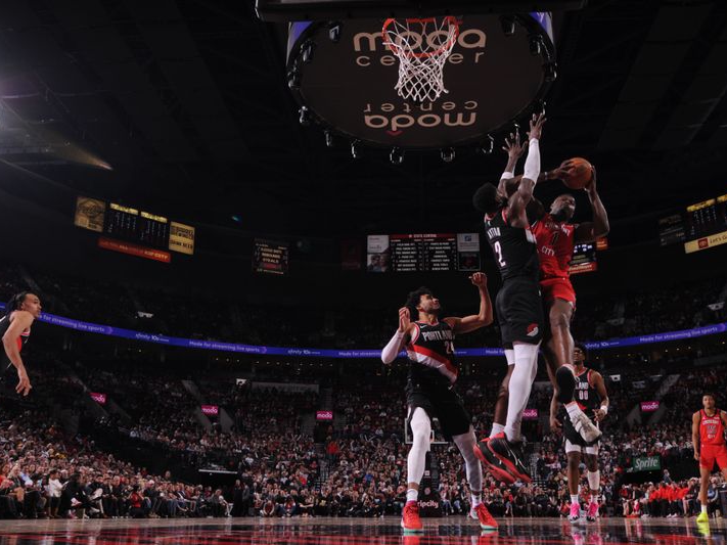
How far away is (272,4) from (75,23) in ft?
42.6

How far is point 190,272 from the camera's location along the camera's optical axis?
109 feet

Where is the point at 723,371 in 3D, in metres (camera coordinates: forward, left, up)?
(28.41, -16.60, -4.57)

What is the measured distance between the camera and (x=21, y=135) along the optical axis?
964 inches

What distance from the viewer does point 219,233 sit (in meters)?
32.8

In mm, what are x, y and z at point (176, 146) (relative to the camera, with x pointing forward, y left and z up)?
(23697, 7009, 4719)

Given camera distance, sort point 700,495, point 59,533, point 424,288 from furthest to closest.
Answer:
1. point 700,495
2. point 424,288
3. point 59,533

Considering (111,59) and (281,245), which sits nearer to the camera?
(111,59)

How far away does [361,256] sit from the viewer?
97.5ft

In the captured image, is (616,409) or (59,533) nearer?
(59,533)

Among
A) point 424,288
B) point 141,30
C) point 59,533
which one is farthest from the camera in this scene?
point 141,30

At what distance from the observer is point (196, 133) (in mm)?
22777

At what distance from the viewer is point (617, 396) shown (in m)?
30.0

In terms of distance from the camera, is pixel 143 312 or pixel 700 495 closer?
pixel 700 495

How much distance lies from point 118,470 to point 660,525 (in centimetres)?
1547

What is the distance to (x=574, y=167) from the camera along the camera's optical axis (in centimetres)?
518

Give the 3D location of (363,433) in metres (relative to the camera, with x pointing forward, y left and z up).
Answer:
(28.47, -0.01, -7.30)

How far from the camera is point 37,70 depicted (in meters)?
19.1

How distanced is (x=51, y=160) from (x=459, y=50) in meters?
20.9

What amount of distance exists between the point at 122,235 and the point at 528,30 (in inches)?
851

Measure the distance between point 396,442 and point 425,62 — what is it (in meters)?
20.1

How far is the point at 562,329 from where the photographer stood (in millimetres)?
5107

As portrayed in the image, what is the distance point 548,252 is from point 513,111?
6.65 metres
